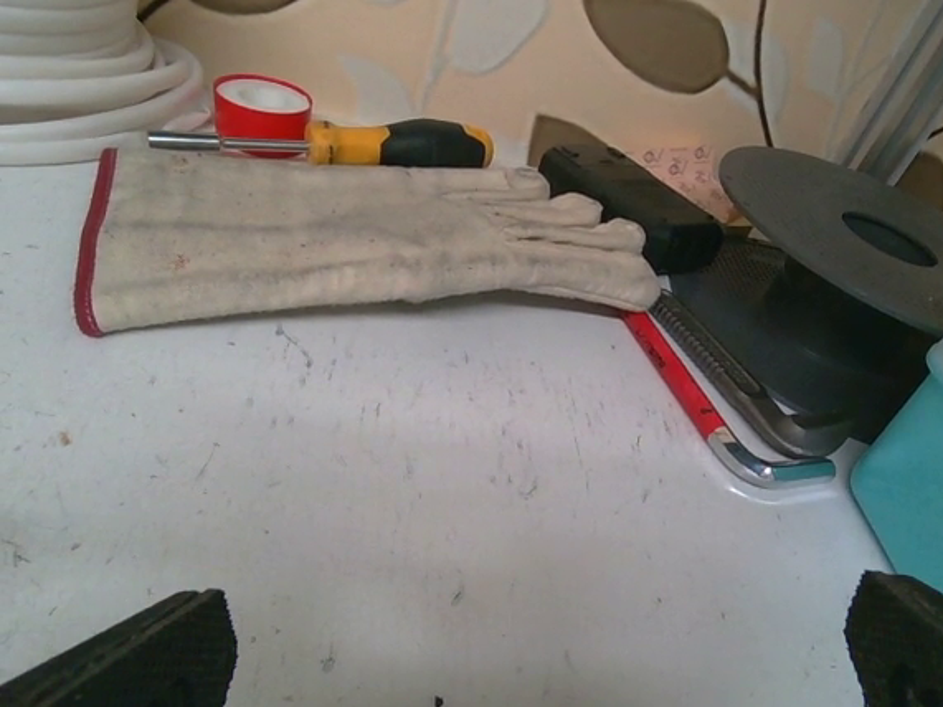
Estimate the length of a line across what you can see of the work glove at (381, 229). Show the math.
True size ≈ 23.4 cm
Opposite edges: (82, 243), (598, 220)
Apparent size = √((598 − 82)² + (243 − 220)²) = 517 px
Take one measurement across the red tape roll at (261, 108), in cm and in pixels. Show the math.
True size ≈ 4.8 cm
Opposite edges: (215, 107), (311, 107)
Apparent size = 311 − 215 = 96 px
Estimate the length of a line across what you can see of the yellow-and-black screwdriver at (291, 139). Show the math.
True size ≈ 17.7 cm
Opposite edges: (149, 137), (492, 144)
Apparent size = √((492 − 149)² + (144 − 137)²) = 343 px
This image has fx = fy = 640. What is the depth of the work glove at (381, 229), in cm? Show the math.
Distance from the camera = focal length × true size / apparent size = 640 × 23.4 / 517 = 29.0 cm
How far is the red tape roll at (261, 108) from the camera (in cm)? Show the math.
Distance from the camera = focal length × true size / apparent size = 640 × 4.8 / 96 = 32.0 cm
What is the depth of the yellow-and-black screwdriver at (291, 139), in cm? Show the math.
Distance from the camera = focal length × true size / apparent size = 640 × 17.7 / 343 = 33.0 cm
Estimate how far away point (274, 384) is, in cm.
23.0
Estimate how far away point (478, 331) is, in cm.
28.7
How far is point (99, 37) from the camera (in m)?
0.294
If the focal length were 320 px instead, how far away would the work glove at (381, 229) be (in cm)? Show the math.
Distance from the camera = focal length × true size / apparent size = 320 × 23.4 / 517 = 14.5 cm
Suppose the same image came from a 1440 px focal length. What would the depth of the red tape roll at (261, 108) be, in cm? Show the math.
Distance from the camera = focal length × true size / apparent size = 1440 × 4.8 / 96 = 72.0 cm
